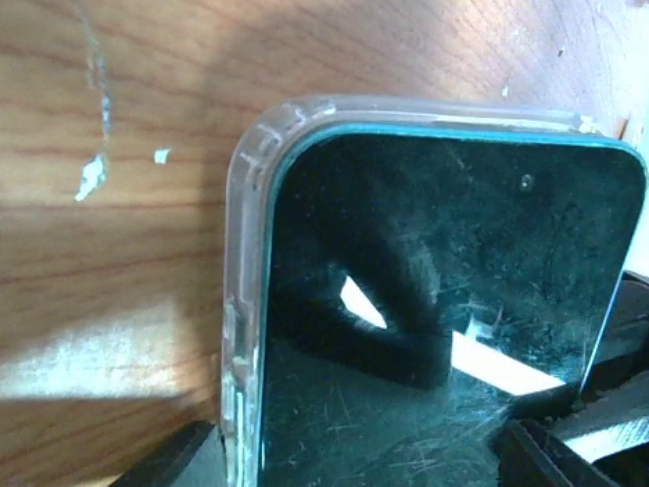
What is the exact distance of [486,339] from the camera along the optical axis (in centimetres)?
9.7

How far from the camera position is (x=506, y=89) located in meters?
0.178

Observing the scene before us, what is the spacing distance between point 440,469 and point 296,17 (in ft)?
0.284

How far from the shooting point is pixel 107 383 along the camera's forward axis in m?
0.075

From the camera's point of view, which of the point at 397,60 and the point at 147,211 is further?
the point at 397,60

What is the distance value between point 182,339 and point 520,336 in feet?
0.199

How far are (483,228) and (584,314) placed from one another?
35mm

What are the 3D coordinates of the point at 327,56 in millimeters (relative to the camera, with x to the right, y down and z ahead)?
(1, -32, 93)

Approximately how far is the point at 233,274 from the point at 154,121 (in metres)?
0.025

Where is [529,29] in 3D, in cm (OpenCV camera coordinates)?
(6.8, -7.1, 17.8)

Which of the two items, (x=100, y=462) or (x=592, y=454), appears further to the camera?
(x=592, y=454)

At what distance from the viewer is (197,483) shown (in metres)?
0.081

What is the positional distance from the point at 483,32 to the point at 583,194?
73 mm

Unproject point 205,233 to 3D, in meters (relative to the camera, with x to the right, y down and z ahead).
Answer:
(-0.018, -0.001, 0.082)

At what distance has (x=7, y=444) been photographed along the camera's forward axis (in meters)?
0.065

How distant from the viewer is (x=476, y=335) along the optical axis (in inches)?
3.77

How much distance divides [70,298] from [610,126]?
1.468 ft

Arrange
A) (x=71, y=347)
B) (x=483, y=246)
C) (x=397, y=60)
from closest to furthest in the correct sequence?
(x=71, y=347)
(x=483, y=246)
(x=397, y=60)

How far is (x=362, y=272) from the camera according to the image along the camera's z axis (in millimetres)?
82

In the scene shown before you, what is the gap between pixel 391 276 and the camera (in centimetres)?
8.4

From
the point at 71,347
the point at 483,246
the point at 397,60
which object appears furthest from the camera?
the point at 397,60

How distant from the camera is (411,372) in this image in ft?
0.306

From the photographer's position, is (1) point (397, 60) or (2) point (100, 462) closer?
(2) point (100, 462)
